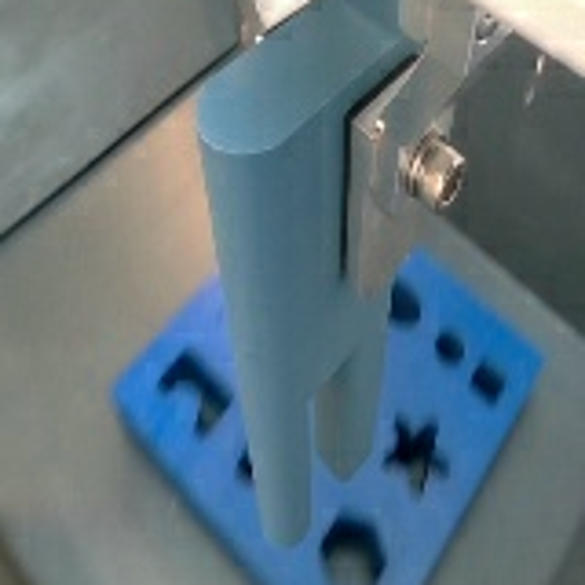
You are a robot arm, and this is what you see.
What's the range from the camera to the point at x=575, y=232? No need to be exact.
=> 458 mm
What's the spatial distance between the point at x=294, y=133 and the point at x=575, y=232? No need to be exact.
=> 417 mm
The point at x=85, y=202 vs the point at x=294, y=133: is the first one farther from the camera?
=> yes
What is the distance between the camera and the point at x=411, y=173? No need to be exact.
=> 122 mm
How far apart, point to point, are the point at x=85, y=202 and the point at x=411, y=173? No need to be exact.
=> 488 mm
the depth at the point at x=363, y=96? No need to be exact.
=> 120 mm
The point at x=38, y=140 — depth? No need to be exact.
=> 548 mm
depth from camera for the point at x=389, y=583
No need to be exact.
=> 345 mm
